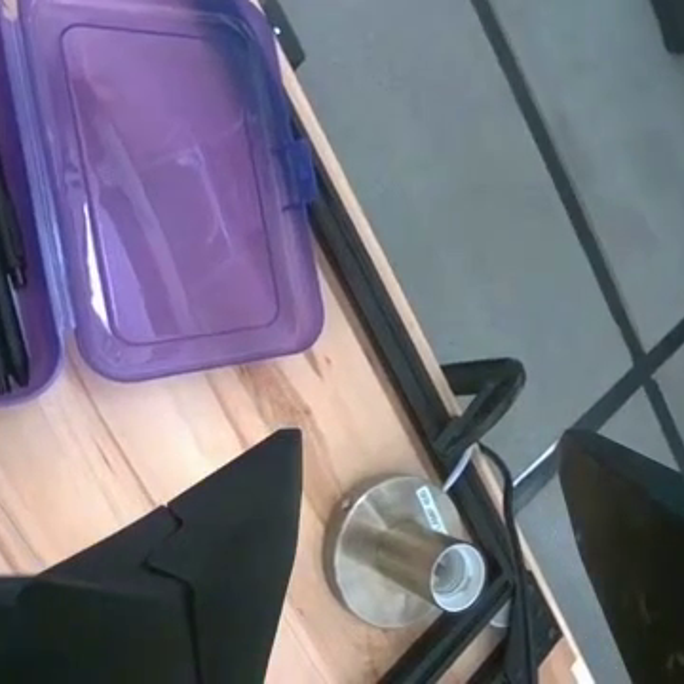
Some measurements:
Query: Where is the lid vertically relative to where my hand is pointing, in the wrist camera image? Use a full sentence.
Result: The gripper's vertical error to the lid, expressed in its own frame, is 1.2 in up.
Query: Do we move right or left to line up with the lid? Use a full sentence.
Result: To line up with the lid, the gripper must shift left.
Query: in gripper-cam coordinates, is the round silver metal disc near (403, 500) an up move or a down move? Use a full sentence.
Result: In my own camera frame, to point at the round silver metal disc near (403, 500) I have to go down.
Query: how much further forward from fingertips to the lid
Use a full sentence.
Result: The approach depth from the fingertips to the lid is about 11.1 in.
